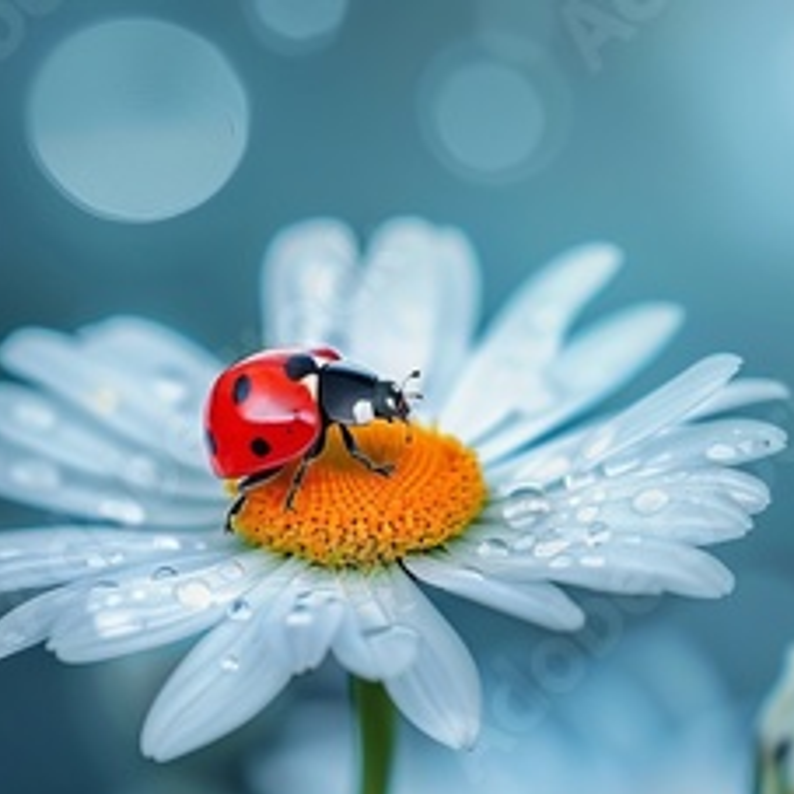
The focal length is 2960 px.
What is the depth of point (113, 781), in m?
0.17
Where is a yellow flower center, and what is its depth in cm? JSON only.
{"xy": [369, 498], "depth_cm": 13.2}
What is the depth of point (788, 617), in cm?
18.1
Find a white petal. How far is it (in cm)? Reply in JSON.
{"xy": [61, 543], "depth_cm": 12.9}
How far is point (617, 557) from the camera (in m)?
0.12
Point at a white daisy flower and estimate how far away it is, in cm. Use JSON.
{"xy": [348, 522], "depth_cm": 13.0}
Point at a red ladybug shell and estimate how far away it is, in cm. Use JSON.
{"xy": [264, 414], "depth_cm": 13.2}
